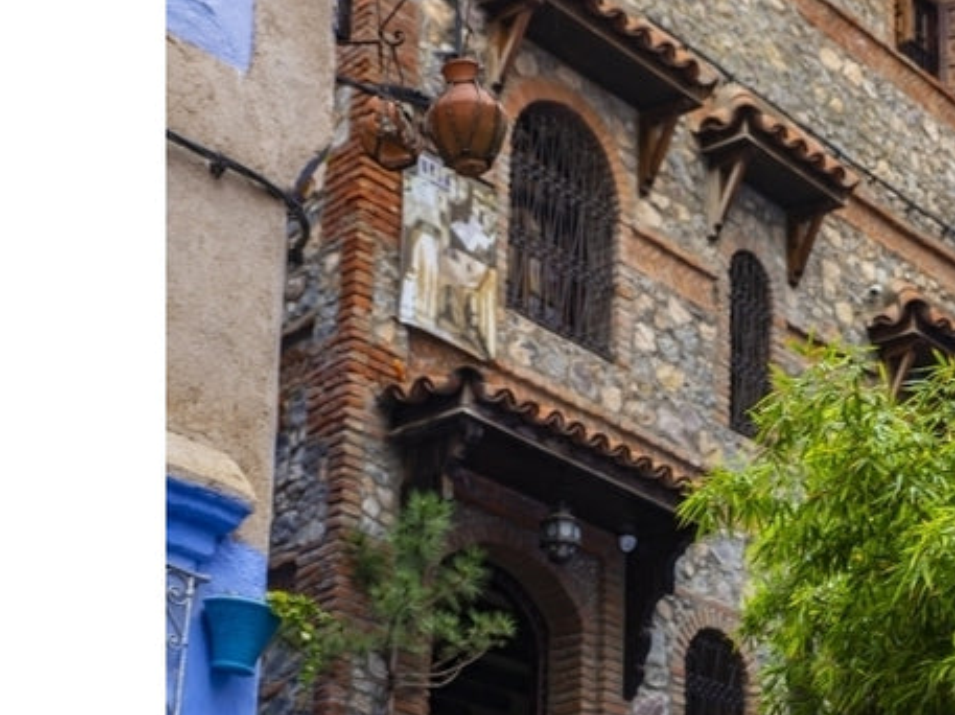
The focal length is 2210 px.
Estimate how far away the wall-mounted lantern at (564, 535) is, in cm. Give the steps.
Endpoints: (562, 505), (562, 566)
True size ~ 23.8 cm
Apparent size = 566 - 505 = 61 px
Distance = focal length * true size / apparent size = 2210 * 23.8 / 61 = 862.3 cm
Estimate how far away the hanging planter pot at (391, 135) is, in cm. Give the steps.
Endpoints: (391, 100), (391, 171)
True size ~ 24.3 cm
Apparent size = 171 - 100 = 71 px
Distance = focal length * true size / apparent size = 2210 * 24.3 / 71 = 756.4 cm
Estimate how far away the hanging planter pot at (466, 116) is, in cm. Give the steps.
Endpoints: (466, 56), (466, 176)
True size ~ 38.2 cm
Apparent size = 176 - 56 = 120 px
Distance = focal length * true size / apparent size = 2210 * 38.2 / 120 = 703.5 cm
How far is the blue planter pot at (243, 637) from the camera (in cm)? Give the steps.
Endpoints: (238, 596), (238, 677)
True size ~ 14.5 cm
Apparent size = 677 - 596 = 81 px
Distance = focal length * true size / apparent size = 2210 * 14.5 / 81 = 395.6 cm
